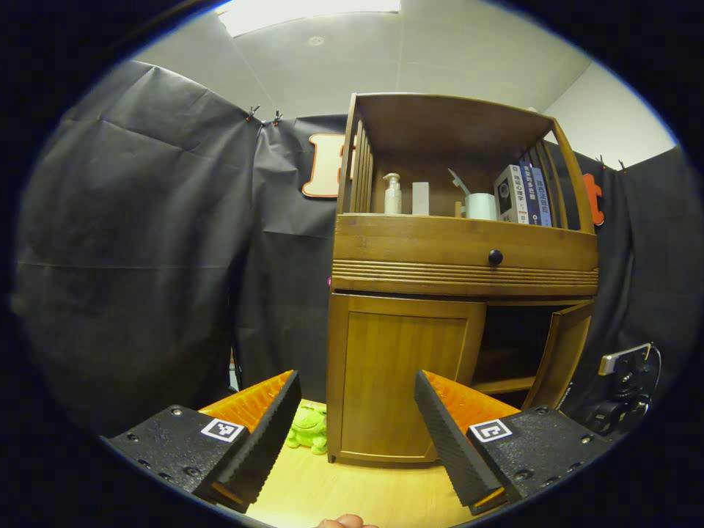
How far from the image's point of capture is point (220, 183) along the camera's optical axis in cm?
62.4

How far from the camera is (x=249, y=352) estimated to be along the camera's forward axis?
0.719 metres

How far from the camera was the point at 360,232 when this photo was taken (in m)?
0.385

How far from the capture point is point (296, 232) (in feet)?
2.673

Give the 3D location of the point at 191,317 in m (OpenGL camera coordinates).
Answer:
(-0.422, -0.159, -0.498)

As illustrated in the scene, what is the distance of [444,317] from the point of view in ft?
1.138

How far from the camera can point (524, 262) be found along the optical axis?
0.317 metres

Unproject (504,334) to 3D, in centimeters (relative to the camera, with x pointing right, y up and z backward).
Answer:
(47.0, -24.6, -58.4)

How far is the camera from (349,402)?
0.385 meters

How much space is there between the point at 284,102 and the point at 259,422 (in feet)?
5.854

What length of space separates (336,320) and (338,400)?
0.195 m

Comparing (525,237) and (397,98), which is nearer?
(525,237)

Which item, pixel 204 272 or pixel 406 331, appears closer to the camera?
pixel 406 331

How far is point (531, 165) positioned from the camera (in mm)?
522

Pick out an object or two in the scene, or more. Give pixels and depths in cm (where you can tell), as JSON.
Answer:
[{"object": "green toy frog", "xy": [309, 430], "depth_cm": 49.2}, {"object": "table", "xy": [345, 490]}, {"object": "wooden shoe cabinet", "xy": [463, 253], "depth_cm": 34.3}, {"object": "black knob", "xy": [495, 256], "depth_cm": 32.5}]

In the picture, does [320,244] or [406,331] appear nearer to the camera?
[406,331]

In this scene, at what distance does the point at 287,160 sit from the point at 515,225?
0.881 meters

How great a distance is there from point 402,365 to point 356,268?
0.673 feet
